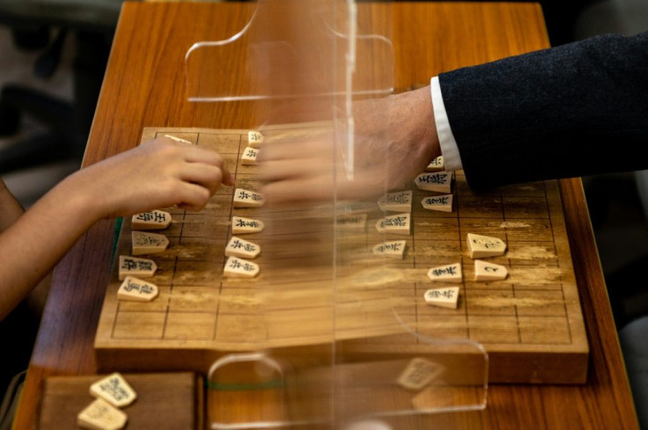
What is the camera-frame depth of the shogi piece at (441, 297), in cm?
111.4
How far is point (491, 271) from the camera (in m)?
1.133
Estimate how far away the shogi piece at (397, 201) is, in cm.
119.6
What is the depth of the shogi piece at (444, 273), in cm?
113.4
